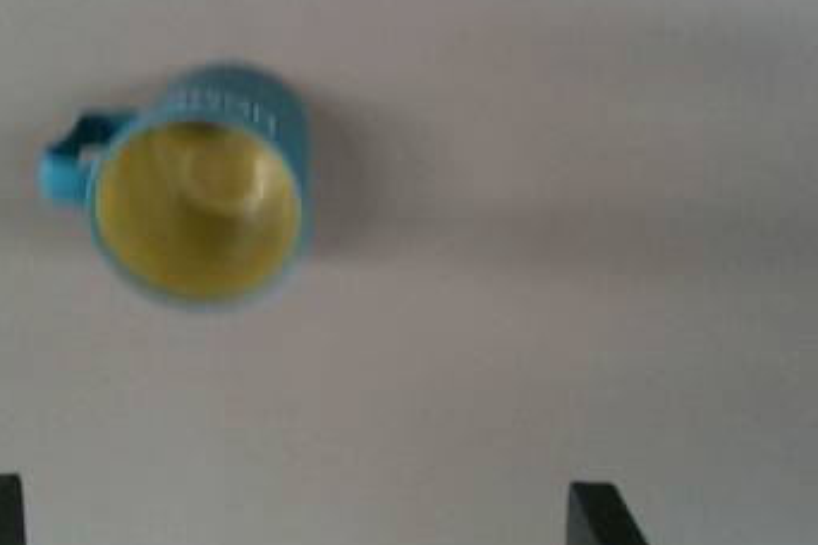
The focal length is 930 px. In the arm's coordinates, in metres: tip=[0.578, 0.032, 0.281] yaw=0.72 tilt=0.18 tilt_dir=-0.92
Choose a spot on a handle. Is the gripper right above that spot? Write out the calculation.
Handle: pixel (63, 173)
Where the gripper would land: (342, 113)
Offset right in the picture ≈ -0.108 m
Offset up in the picture ≈ -0.003 m
Picture right, in the arm's axes = (cos(yaw), sin(yaw)) = (cos(0.72), sin(0.72)) = (0.752, 0.659)
Picture up, in the arm's axes = (-sin(yaw), cos(yaw)) = (-0.659, 0.752)
Move = offset right · picture right + offset up · picture up = -0.108 · (0.752, 0.659) + (-0.003) · (-0.659, 0.752) = (-0.079, -0.073) m
Goal = tip + move = (0.578, 0.032) + (-0.079, -0.073) = (0.499, -0.041) m
Distance to move = √((-0.079)² + (-0.073)²) = 0.108 m
Lined up (within 0.02 m)? 0.108 ≥ 0.02, so no
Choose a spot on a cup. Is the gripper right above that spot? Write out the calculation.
Cup: pixel (185, 185)
Where the gripper would land: (342, 113)
Offset right in the picture ≈ -0.076 m
Offset up in the picture ≈ -0.034 m
Picture right, in the arm's axes = (cos(yaw), sin(yaw)) = (cos(0.72), sin(0.72)) = (0.752, 0.659)
Picture up, in the arm's axes = (-sin(yaw), cos(yaw)) = (-0.659, 0.752)
Move = offset right · picture right + offset up · picture up = -0.076 · (0.752, 0.659) + (-0.034) · (-0.659, 0.752) = (-0.035, -0.076) m
Goal = tip + move = (0.578, 0.032) + (-0.035, -0.076) = (0.543, -0.044) m
Distance to move = √((-0.035)² + (-0.076)²) = 0.084 m
Lined up (within 0.02 m)? 0.084 ≥ 0.02, so no
